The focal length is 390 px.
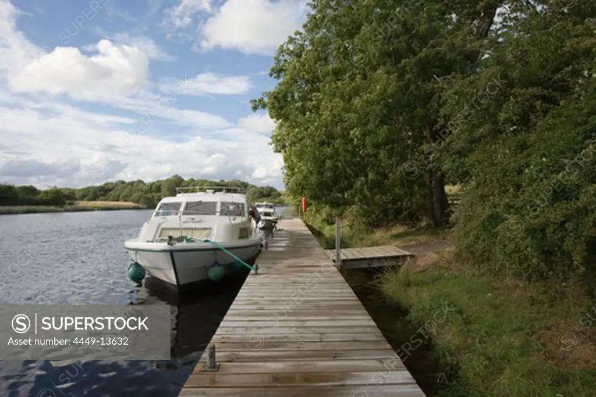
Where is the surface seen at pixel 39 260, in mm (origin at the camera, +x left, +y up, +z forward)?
(12792, -3079, 19438)

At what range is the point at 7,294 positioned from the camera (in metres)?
13.0

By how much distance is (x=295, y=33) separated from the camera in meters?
22.6

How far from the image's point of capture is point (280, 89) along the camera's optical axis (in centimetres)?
2239

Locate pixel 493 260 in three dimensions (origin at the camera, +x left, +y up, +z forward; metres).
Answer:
(-3.93, -1.24, 7.90)

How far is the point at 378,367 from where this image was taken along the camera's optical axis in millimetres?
4789

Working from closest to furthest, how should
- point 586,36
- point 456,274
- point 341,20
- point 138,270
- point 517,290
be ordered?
point 586,36
point 517,290
point 456,274
point 138,270
point 341,20

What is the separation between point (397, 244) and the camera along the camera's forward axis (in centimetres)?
1541

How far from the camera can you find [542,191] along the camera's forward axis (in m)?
5.31

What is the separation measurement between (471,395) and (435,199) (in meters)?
12.2

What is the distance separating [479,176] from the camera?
7441 millimetres

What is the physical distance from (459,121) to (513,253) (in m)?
3.36

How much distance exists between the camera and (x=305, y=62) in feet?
68.1

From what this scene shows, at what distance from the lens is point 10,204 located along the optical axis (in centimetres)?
6925

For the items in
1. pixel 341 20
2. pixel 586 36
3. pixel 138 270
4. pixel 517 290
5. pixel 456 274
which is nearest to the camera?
pixel 586 36

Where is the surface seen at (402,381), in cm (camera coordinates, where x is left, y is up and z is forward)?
(-118, -207, 445)

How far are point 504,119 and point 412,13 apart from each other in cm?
753

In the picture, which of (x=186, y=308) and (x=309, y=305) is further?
(x=186, y=308)

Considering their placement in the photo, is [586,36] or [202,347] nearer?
[586,36]

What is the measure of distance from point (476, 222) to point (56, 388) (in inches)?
309

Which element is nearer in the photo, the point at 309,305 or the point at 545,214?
the point at 545,214

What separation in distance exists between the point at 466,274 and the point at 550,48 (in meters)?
5.22

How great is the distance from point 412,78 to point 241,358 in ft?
34.1
